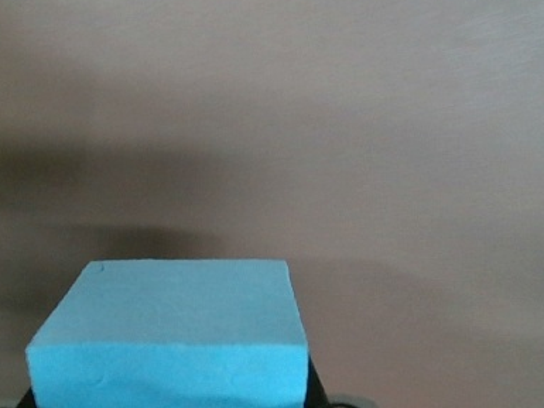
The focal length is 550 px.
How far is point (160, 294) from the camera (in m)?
0.14
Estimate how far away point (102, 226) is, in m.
0.26
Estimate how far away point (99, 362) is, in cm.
11.1
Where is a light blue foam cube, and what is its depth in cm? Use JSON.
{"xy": [167, 364], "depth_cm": 11.0}
